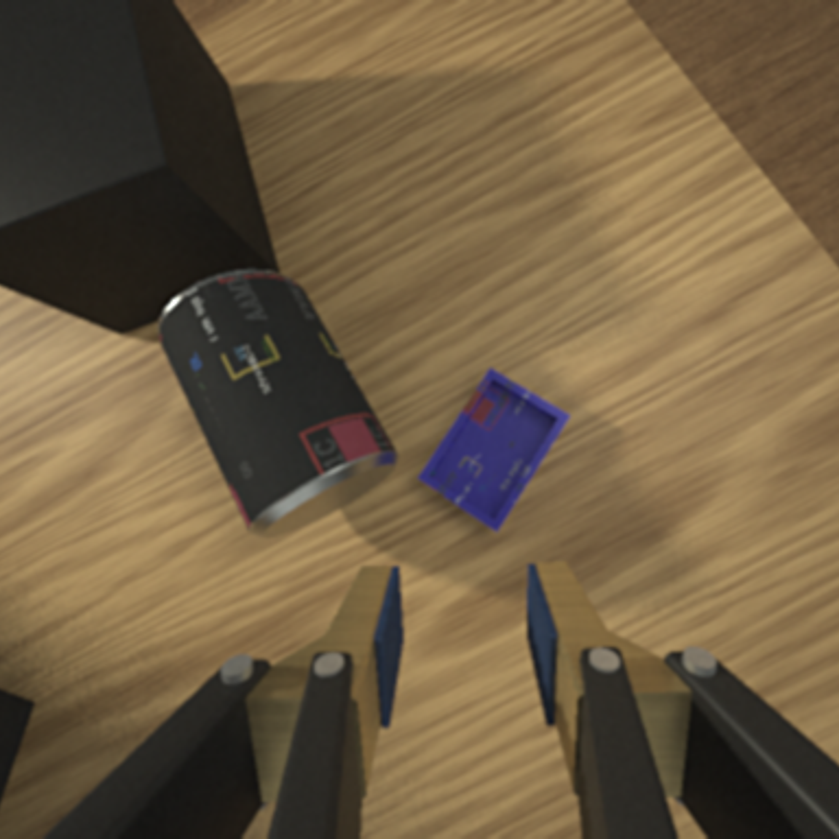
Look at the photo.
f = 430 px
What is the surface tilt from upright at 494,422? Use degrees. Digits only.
90

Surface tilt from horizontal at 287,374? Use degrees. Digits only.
31

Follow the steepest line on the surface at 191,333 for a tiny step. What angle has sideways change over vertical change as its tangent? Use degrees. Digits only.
77

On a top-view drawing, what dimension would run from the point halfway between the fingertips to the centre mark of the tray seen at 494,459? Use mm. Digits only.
49

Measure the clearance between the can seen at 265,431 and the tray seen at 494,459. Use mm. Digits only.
13

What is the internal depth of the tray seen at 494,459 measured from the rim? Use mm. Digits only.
9

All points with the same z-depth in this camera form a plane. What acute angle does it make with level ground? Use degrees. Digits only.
14

